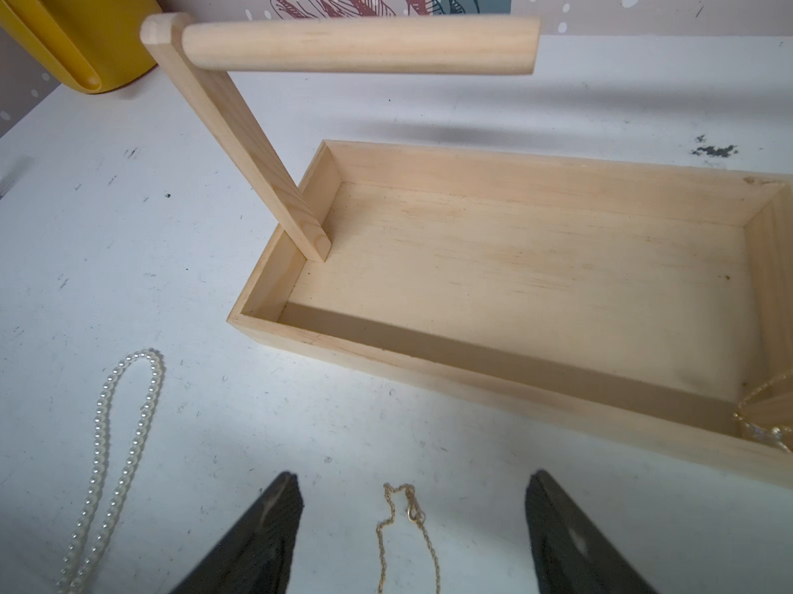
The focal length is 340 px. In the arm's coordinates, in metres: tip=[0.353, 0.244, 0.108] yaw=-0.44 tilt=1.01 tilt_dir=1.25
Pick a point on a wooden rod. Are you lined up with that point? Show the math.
Wooden rod: pixel (486, 44)
Going straight down, the gripper lands at: (445, 498)
Gap right in the image ~ 0.030 m
Gap up in the image ~ 0.109 m
Image right, in the arm's axes = (cos(yaw), sin(yaw)) = (cos(-0.44), sin(-0.44)) = (0.905, -0.426)
Image up, in the arm's axes = (-sin(yaw), cos(yaw)) = (0.426, 0.905)
Move = gap right * image right + gap up * image up = 0.030 * (0.905, -0.426) + 0.109 * (0.426, 0.905) = (0.074, 0.086) m
New position = tip + move = (0.353, 0.244) + (0.074, 0.086) = (0.427, 0.330) m
Distance to move = sqrt(0.074**2 + 0.086**2) = 0.113 m
Lined up (within 0.02 m)? 0.113 >= 0.02, so no
